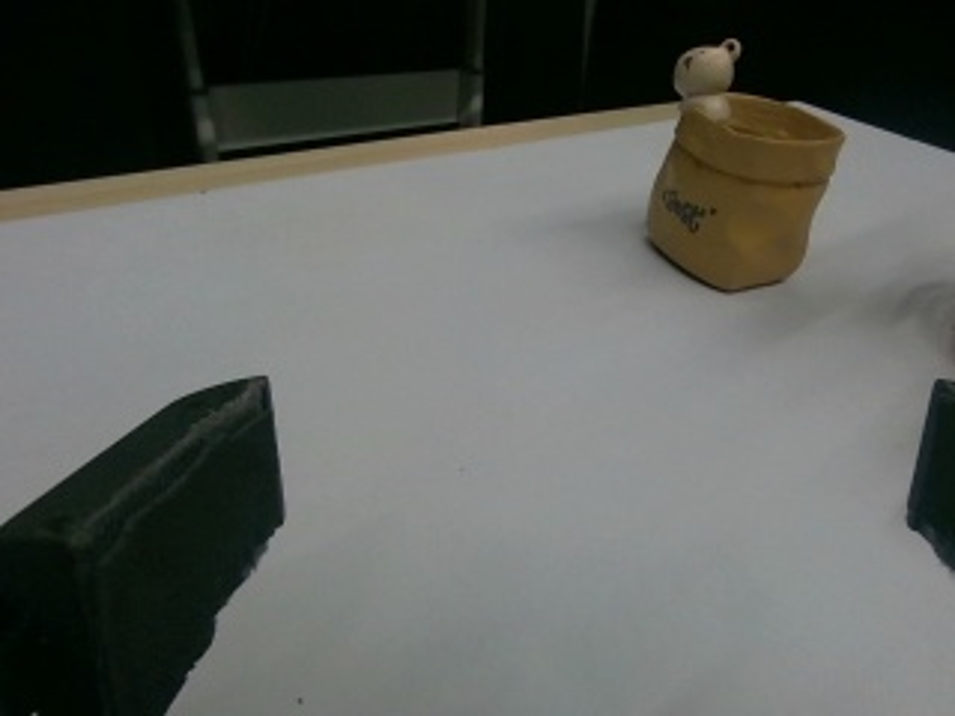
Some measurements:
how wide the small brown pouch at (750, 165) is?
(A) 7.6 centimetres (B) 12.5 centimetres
(A)
